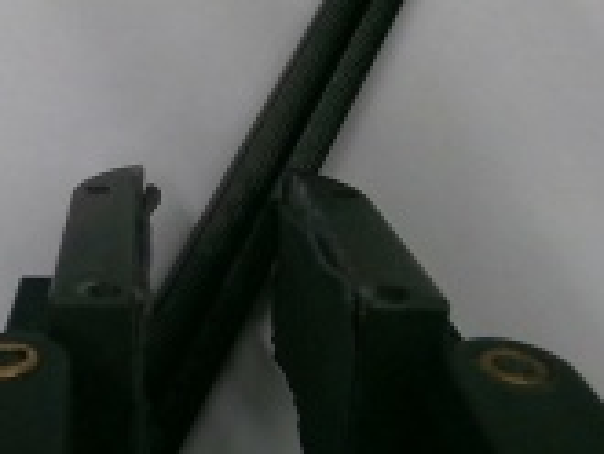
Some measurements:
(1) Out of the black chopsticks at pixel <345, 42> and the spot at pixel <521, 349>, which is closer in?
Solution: spot at pixel <521, 349>
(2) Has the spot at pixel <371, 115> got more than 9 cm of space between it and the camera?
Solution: yes
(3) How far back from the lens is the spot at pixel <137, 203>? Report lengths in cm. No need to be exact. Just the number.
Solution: 9
